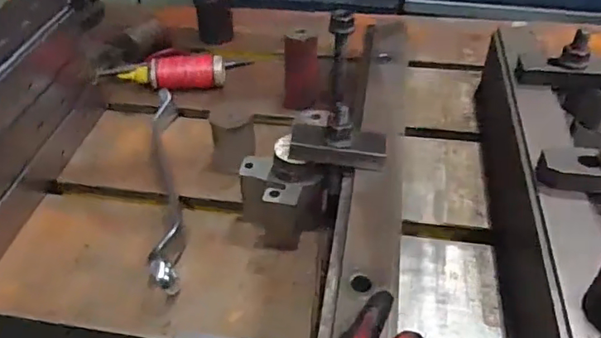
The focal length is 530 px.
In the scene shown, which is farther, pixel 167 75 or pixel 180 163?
pixel 167 75

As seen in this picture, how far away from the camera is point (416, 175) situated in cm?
55.2

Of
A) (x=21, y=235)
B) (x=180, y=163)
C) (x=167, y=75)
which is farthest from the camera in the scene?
(x=167, y=75)

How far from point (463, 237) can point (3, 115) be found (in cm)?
43.3

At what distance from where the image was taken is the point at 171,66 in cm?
66.1

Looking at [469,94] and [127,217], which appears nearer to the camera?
[127,217]

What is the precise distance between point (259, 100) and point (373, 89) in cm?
19.8

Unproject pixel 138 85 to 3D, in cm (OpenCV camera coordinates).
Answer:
(-21.4, -11.0, 69.0)

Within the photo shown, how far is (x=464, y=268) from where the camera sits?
47.0 centimetres

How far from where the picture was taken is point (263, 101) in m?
0.68

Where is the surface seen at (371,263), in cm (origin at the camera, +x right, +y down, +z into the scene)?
(5.0, 6.7, 37.5)

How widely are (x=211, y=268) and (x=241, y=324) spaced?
0.07 meters

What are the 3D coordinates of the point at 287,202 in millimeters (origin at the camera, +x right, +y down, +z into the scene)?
(-11, 29, 452)

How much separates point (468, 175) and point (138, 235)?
336 mm

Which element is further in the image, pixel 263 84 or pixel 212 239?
pixel 263 84

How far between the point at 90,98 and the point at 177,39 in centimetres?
20.7

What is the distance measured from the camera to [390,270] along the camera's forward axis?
1.224 ft

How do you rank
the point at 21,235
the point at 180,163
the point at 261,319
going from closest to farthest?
the point at 261,319 → the point at 21,235 → the point at 180,163

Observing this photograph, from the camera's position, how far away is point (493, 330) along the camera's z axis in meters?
0.42

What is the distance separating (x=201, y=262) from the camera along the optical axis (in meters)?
0.48

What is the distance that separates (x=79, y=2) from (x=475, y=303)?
72.9cm

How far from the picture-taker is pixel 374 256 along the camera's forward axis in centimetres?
38.0

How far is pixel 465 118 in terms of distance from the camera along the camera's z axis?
64.1 cm
